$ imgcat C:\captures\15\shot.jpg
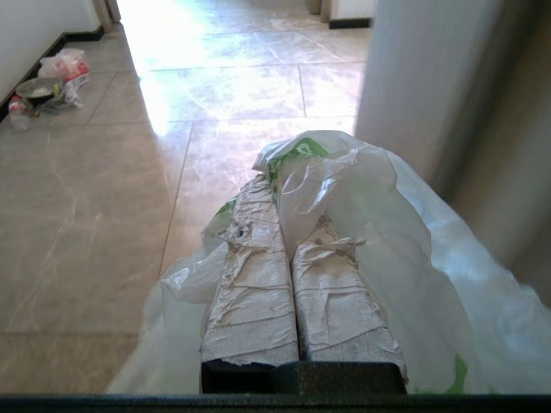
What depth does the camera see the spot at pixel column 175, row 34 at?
That's 1.91 m.

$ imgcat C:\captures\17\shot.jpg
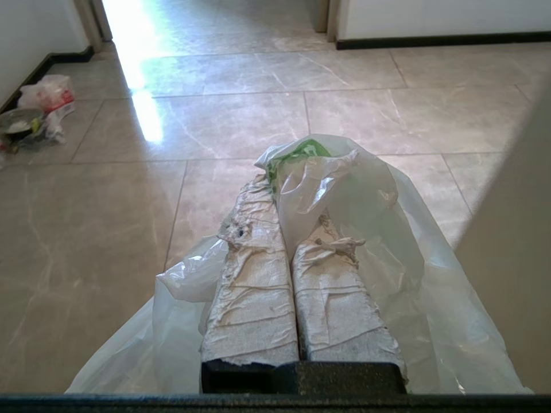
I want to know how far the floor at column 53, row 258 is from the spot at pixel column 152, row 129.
Roughly 0.60 m.

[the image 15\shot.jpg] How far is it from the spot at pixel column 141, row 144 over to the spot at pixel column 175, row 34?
They're about 0.95 m apart.

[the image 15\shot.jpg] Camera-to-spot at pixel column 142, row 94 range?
Estimated at 1.49 m.

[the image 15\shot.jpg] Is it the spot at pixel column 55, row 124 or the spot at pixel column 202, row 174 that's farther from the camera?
The spot at pixel column 55, row 124 lies farther out.

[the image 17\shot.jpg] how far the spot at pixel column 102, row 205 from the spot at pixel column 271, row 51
Close to 1.13 m.

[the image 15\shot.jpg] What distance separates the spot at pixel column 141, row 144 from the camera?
I'd estimate 1.26 m.

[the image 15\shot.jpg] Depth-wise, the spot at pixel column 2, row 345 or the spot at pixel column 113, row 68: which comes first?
The spot at pixel column 2, row 345, by the look of it.

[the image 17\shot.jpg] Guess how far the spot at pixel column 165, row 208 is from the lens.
The spot at pixel column 165, row 208 sits about 1.06 m away.

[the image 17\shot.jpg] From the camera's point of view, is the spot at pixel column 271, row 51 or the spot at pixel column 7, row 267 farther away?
It would be the spot at pixel column 271, row 51.

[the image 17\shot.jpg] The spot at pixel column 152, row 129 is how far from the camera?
Roughly 1.34 m.

